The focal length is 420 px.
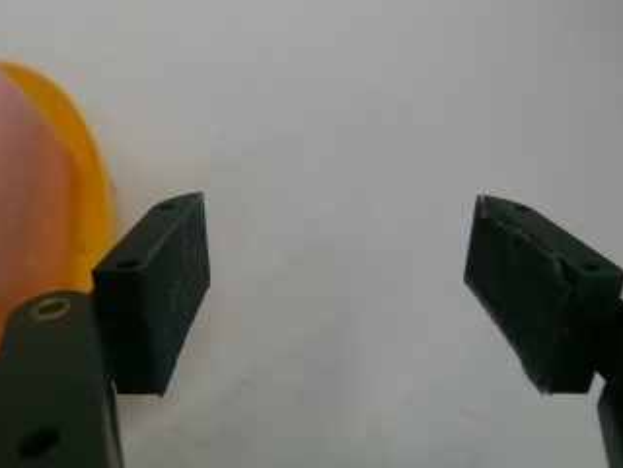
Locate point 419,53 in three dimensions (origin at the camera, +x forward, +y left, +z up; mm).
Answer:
(299, -77, 128)

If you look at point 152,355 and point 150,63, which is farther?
point 150,63

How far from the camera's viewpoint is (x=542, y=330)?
0.266 ft

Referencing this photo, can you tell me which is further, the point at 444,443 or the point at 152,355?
the point at 444,443

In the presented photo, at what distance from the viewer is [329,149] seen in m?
0.239

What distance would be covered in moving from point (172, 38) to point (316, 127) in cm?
11.5

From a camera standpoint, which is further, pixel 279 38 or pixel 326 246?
pixel 279 38

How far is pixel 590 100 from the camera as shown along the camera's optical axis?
296 mm

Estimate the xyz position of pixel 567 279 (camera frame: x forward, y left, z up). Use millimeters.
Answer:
(76, -46, -8)

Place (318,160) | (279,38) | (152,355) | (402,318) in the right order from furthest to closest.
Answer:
(279,38), (318,160), (402,318), (152,355)

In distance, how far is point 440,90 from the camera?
0.281 m

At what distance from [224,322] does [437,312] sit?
0.096 m

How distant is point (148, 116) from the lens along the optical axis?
233 millimetres

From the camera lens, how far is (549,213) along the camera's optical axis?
238 millimetres

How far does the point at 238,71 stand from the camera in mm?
263

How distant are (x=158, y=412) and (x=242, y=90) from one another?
0.597ft

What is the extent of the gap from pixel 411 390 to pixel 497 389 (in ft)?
0.127

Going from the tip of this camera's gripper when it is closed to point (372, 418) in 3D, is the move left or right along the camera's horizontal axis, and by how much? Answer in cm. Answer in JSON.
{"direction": "right", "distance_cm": 1.9}

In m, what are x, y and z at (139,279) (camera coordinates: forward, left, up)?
(0.075, 0.031, -0.008)

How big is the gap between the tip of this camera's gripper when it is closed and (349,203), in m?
0.115

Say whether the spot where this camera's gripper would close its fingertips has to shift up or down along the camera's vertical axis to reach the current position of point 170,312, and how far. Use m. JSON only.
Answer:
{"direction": "down", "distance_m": 0.021}

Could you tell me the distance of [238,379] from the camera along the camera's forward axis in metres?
0.167

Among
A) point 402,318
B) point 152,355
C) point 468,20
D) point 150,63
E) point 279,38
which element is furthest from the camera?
point 468,20

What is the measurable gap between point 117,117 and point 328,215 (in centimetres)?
12.7

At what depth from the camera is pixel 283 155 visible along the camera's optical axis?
23.2 centimetres

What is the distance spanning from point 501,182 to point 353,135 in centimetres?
9.0

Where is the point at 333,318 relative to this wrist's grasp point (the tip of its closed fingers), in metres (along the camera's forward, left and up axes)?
(0.079, -0.005, -0.042)
